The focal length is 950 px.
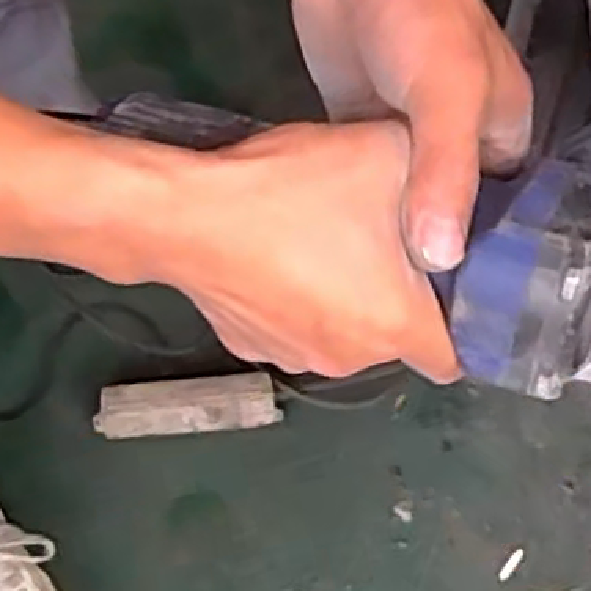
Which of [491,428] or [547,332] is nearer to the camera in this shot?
[547,332]

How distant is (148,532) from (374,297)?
653 mm

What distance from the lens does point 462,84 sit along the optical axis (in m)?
0.32

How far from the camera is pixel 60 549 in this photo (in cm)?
87.6

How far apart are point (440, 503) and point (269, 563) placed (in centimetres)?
17.6

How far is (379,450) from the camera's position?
98.2 centimetres

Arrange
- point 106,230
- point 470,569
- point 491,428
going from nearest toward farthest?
point 106,230 < point 470,569 < point 491,428

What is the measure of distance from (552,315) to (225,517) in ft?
2.17

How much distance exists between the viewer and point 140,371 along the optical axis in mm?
1001

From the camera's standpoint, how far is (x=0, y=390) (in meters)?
1.04

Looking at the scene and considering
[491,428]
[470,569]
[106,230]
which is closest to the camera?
[106,230]

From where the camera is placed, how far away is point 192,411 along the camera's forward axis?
95.0 centimetres

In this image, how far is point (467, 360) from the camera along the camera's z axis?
345 mm

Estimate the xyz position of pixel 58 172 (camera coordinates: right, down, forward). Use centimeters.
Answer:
(-7.4, -3.8, 28.8)

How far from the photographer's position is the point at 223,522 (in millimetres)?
925

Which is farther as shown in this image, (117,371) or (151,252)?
(117,371)

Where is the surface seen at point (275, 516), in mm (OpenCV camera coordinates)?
(-20, 212, 930)

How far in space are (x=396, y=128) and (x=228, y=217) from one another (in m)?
0.07

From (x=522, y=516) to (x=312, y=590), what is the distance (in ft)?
0.70

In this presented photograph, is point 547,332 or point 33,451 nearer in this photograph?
point 547,332

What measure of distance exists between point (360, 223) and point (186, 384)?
658mm

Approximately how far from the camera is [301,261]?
31.3cm

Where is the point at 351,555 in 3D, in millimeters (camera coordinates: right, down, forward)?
(50, 241, 906)
